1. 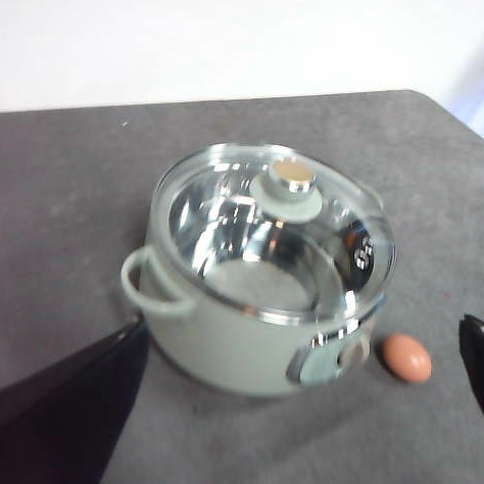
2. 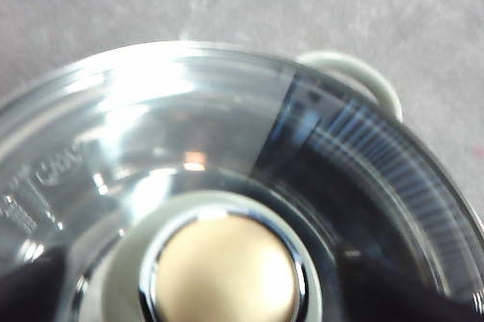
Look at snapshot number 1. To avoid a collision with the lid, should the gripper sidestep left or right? Left.
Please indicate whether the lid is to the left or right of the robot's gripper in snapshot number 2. Left.
